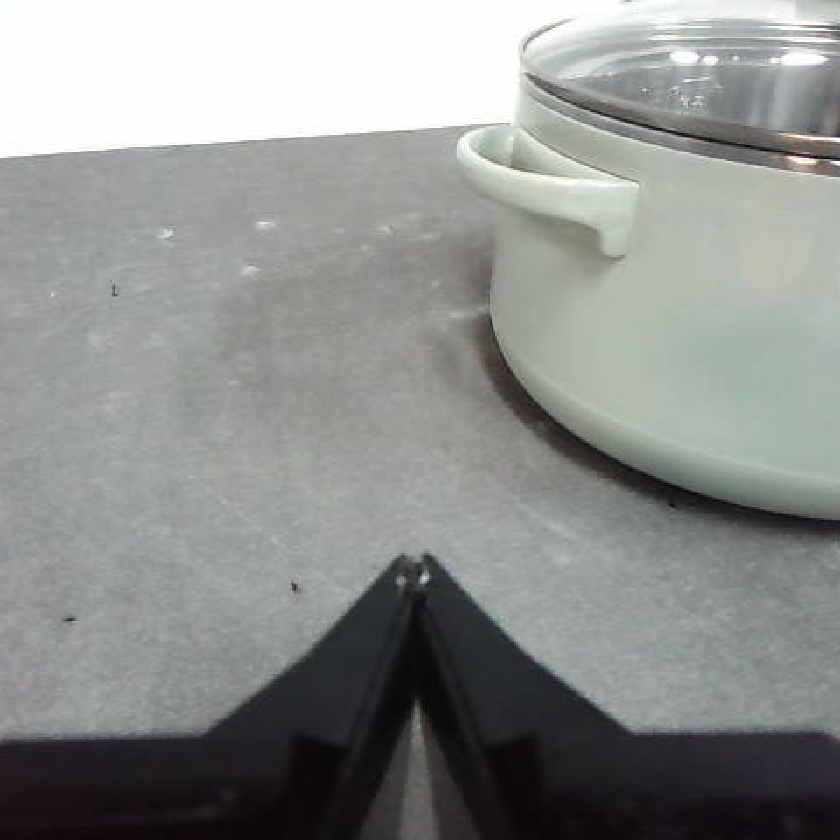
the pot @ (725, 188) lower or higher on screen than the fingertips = higher
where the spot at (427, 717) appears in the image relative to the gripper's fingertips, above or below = below
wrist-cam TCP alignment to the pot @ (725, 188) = right by 0.09 m, up by 0.05 m
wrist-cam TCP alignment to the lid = right by 0.18 m, up by 0.09 m
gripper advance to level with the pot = 0.12 m
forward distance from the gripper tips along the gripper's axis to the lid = 0.30 m
